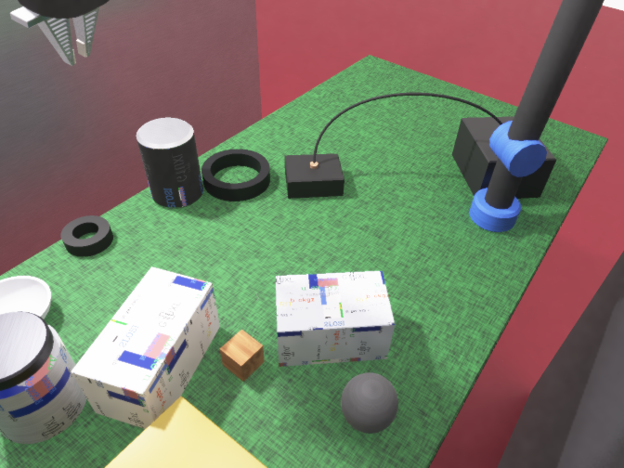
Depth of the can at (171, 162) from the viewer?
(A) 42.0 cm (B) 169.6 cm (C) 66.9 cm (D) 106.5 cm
(C)
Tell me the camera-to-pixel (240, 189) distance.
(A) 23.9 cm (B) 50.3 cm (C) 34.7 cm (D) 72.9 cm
(D)
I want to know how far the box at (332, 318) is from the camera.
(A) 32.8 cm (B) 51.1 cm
(B)
